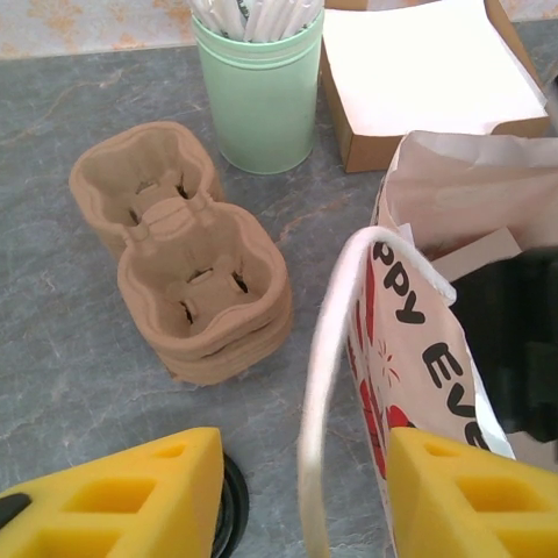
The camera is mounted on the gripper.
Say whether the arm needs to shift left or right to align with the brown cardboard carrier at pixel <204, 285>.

left

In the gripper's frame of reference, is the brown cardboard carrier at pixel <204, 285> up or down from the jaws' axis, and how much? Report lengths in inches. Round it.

down: 3 inches

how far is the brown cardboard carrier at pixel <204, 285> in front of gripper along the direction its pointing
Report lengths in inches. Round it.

9 inches

